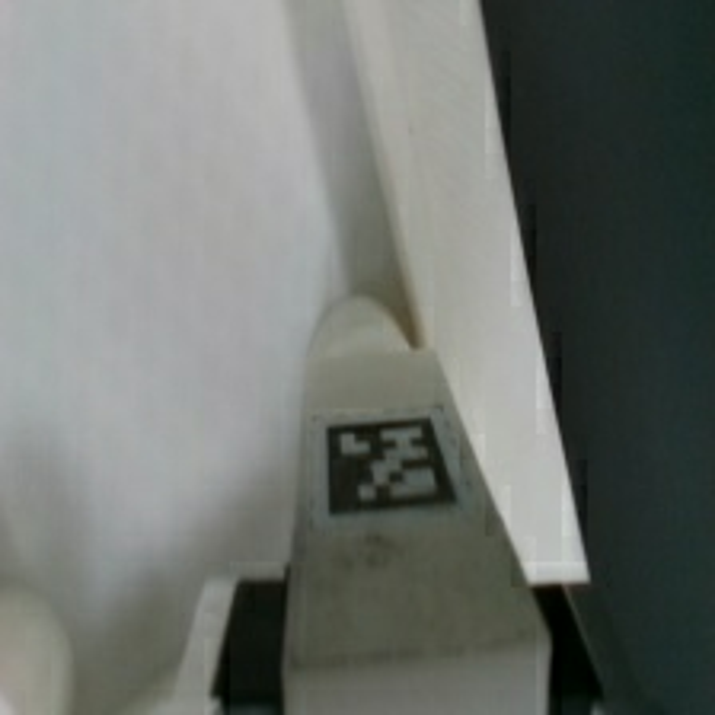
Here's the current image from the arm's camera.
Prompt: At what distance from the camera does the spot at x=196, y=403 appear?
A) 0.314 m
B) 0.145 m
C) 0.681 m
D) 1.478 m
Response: B) 0.145 m

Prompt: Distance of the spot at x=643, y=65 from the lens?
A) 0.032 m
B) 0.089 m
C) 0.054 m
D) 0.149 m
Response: D) 0.149 m

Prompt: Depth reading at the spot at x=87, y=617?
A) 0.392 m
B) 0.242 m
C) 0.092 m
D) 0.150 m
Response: D) 0.150 m

